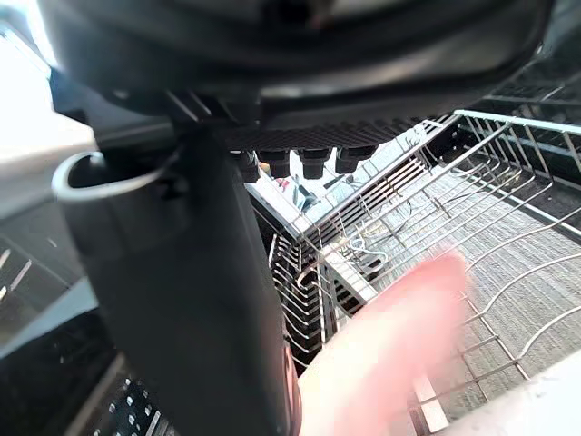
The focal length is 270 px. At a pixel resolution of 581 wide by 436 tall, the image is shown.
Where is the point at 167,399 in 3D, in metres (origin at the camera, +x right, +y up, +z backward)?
(-0.028, -0.039, -0.061)

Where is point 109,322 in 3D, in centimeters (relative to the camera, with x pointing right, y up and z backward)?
(-3.5, -1.9, -5.3)

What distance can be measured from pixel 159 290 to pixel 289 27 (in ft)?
0.164

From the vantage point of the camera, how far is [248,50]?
0.043 m

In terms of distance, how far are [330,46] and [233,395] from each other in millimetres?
75

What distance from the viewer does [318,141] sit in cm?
8.1

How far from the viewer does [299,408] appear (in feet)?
0.344

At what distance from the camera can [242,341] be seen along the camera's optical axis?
0.206ft

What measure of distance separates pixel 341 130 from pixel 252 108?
27 mm

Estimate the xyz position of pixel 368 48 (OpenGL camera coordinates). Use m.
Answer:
(0.012, 0.028, -0.044)

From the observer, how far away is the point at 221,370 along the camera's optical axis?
0.203 feet

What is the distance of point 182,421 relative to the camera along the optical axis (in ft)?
0.210

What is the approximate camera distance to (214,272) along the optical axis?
0.183 feet

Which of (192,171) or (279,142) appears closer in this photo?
(192,171)

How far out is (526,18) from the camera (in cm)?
4.0

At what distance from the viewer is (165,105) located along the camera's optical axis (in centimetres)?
5.0

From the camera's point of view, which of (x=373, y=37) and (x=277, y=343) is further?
(x=277, y=343)

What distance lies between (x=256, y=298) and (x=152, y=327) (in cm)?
2.2

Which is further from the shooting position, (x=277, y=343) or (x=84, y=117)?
(x=277, y=343)

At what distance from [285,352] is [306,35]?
8.3 centimetres

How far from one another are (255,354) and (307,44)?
6.5 centimetres
